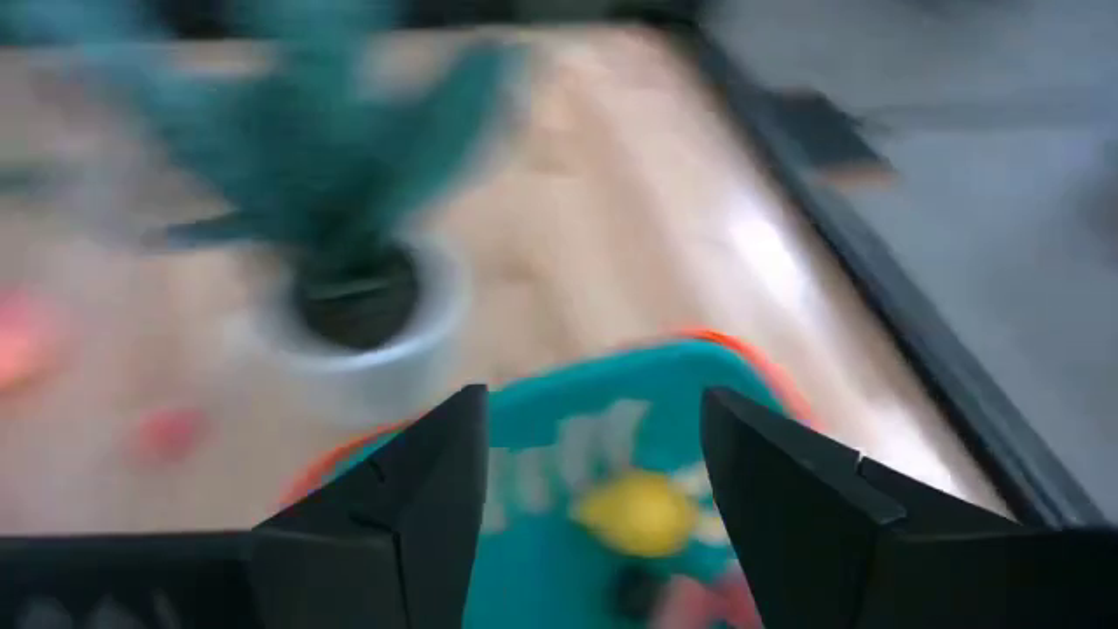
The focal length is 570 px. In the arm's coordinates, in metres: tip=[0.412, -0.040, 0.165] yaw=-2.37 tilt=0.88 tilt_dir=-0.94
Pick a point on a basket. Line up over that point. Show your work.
Basket: at (577, 435)
Spot straight below the gripper: (503, 548)
Offset right in the image ≈ 0.033 m
Offset up in the image ≈ 0.052 m
Image right, in the arm's axes = (cos(yaw), sin(yaw)) = (cos(-2.37), sin(-2.37)) = (-0.717, -0.697)
Image up, in the arm's axes = (-sin(yaw), cos(yaw)) = (0.697, -0.717)
Move = offset right × image right + offset up × image up = 0.033 × (-0.717, -0.697) + 0.052 × (0.697, -0.717) = (0.013, -0.060) m
Target = tip + move = (0.412, -0.040) + (0.013, -0.060) = (0.425, -0.100) m
Length of the move = √(0.013² + (-0.060)²) = 0.061 m
Lined up already (within 0.02 m)? 0.061 ≥ 0.02, so no
